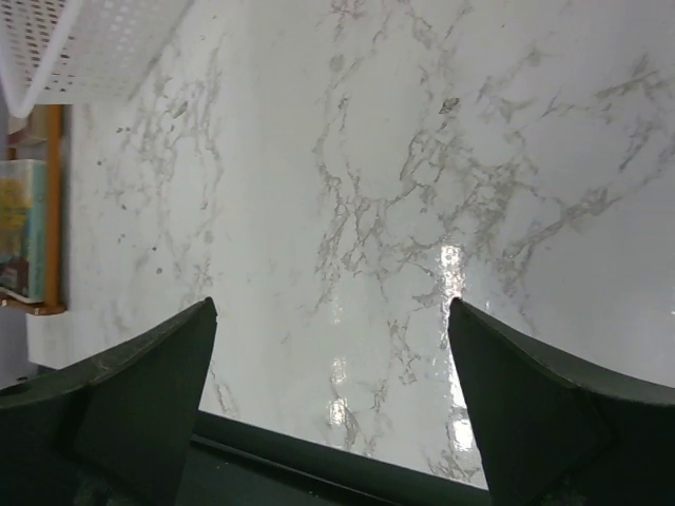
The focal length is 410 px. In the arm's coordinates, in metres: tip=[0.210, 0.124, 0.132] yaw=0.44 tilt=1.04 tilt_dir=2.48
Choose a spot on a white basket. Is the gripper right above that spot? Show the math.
White basket: pixel (69, 52)
Where the gripper would land: (456, 289)
Error right in the image ≈ -0.299 m
Error up in the image ≈ 0.196 m
Image right, in the arm's axes = (cos(yaw), sin(yaw)) = (cos(0.44), sin(0.44)) = (0.905, 0.426)
Image up, in the arm's axes = (-sin(yaw), cos(yaw)) = (-0.426, 0.905)
Move = error right × image right + error up × image up = -0.299 × (0.905, 0.426) + 0.196 × (-0.426, 0.905) = (-0.354, 0.050) m
Target = tip + move = (0.210, 0.124) + (-0.354, 0.050) = (-0.144, 0.174) m
Length of the move = √((-0.354)² + 0.050²) = 0.358 m
Lined up (within 0.02 m)? 0.358 ≥ 0.02, so no
